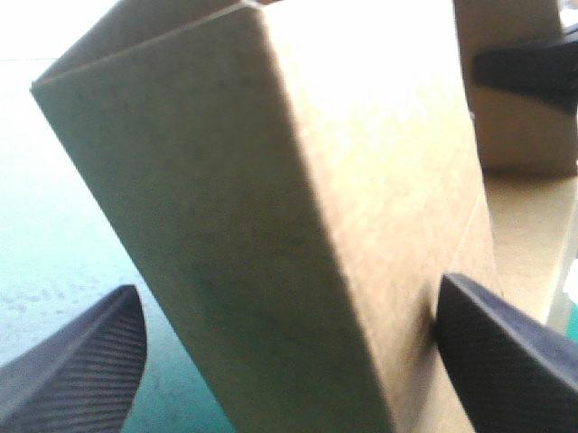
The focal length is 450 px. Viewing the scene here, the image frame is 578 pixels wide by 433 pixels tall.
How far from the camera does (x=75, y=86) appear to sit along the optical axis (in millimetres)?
100

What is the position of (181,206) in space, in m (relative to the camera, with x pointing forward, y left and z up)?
(0.104, 0.024, -0.003)

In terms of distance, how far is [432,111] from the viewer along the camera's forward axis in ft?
0.433

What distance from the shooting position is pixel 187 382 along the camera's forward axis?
0.356 metres

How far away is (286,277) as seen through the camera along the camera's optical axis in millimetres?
98

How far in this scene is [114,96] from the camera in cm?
9.6

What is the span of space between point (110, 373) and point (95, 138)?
5.3 centimetres

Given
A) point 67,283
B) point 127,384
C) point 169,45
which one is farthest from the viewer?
point 67,283

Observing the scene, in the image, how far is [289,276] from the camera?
0.098 m

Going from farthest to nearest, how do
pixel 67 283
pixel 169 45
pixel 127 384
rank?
1. pixel 67 283
2. pixel 127 384
3. pixel 169 45

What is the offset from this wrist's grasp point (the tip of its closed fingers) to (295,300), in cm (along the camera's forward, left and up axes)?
(-1.9, -0.1, 0.7)

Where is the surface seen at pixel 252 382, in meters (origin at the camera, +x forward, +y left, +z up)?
(0.131, 0.010, -0.055)

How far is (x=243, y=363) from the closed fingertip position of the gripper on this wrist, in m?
0.023

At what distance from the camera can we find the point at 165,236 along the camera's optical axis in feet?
0.372

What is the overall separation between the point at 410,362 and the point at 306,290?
0.037 metres

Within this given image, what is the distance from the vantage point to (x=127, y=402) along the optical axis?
105 millimetres

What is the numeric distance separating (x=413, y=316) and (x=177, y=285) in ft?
0.206

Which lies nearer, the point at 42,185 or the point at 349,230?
the point at 349,230

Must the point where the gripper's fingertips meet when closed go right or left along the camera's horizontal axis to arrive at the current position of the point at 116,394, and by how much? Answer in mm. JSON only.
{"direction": "left", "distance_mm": 40}

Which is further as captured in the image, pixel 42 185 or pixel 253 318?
pixel 42 185

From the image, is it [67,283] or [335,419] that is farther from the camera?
[67,283]

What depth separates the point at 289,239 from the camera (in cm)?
9.2

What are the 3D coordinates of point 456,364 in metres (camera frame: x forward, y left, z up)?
(0.108, -0.041, -0.041)

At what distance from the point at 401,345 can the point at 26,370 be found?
3.10 inches

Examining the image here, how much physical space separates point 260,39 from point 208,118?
0.020 m

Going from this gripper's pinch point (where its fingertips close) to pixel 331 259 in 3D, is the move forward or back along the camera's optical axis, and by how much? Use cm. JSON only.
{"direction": "back", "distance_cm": 3.1}

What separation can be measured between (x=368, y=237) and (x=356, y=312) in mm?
16
